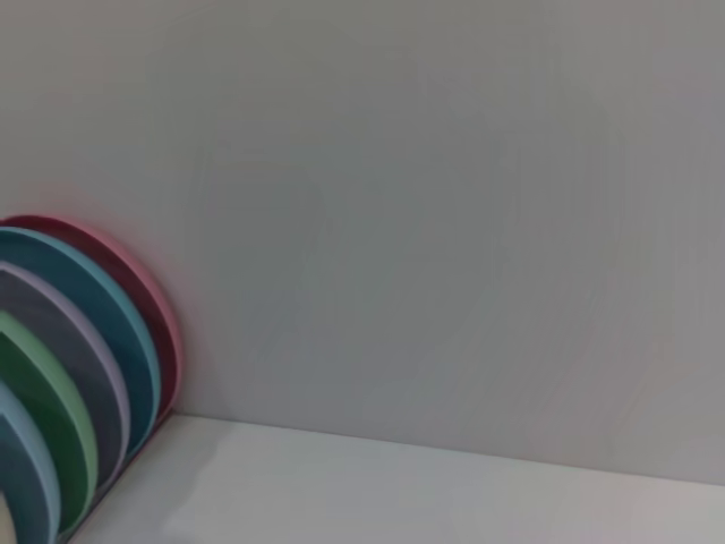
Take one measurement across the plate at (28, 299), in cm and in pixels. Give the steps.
True span: about 14.1 cm
Edges: (21, 268), (124, 455)
Apparent span = sqrt((124 - 21)^2 + (455 - 268)^2) = 213 px
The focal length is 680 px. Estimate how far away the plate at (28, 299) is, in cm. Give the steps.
Distance = focal length * true span / apparent span = 680 * 14.1 / 213 = 45.0 cm
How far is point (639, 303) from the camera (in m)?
0.40
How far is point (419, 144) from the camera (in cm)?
39.3
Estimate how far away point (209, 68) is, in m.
0.41
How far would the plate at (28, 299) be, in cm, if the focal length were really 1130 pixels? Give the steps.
Distance = focal length * true span / apparent span = 1130 * 14.1 / 213 = 74.8 cm
